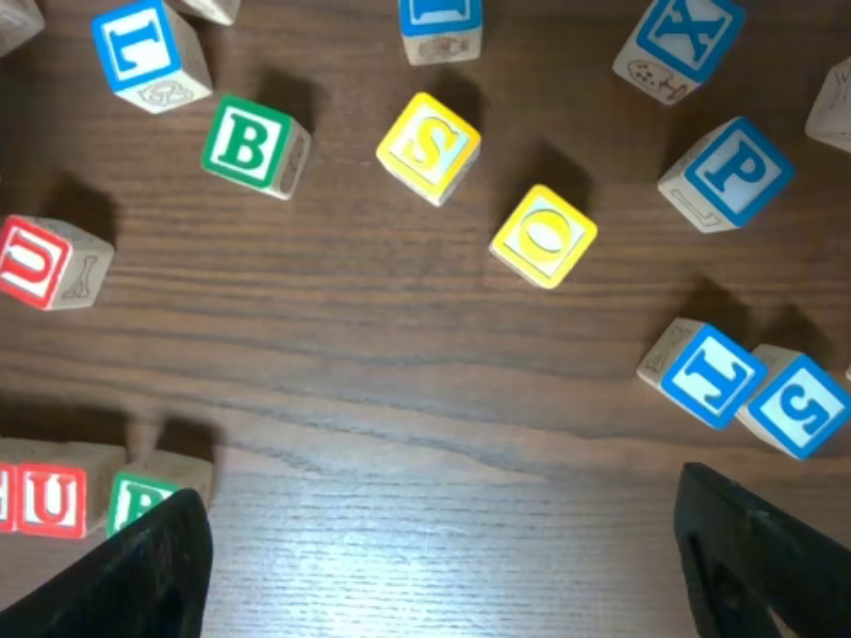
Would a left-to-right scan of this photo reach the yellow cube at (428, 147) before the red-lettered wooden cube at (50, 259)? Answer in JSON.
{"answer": "no"}
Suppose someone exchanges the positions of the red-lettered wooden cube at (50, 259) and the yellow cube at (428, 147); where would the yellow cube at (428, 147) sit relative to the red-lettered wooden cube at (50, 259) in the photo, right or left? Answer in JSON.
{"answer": "left"}
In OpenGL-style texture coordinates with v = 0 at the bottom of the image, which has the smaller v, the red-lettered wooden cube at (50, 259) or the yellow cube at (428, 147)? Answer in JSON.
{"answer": "the red-lettered wooden cube"}
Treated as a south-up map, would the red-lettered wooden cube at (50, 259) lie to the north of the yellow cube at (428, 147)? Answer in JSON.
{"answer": "yes"}
